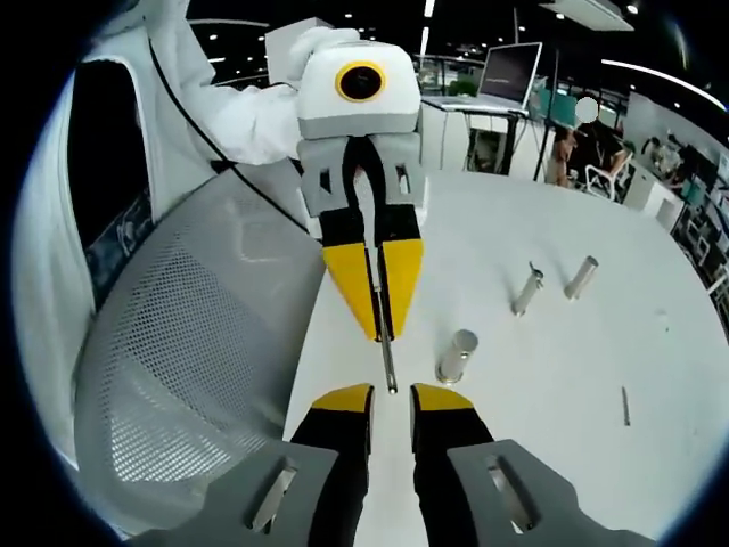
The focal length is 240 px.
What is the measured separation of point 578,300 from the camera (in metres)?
0.250

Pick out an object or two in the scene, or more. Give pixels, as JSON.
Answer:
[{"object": "monitor", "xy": [509, 71]}]

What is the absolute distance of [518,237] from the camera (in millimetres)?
345

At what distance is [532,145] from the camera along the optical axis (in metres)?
1.543

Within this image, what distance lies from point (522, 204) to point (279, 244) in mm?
457

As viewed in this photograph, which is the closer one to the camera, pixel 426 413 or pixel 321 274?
pixel 426 413

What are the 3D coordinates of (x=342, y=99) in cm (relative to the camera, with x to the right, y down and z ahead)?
(-2.1, -10.3, 11.0)

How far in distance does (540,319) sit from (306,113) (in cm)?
30.4

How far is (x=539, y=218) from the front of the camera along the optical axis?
38.7 centimetres

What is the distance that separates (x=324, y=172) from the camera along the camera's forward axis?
0.435 feet

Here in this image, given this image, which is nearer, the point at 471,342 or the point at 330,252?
the point at 330,252

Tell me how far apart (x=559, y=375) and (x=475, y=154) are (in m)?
2.718

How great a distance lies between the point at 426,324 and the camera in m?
0.248

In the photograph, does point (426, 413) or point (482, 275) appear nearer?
point (426, 413)

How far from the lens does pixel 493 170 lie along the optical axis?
2315 mm

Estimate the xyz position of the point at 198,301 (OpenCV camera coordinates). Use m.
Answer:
(-0.176, 0.022, 0.186)

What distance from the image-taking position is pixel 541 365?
0.200 meters

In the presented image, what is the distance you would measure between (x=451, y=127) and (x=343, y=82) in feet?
7.084
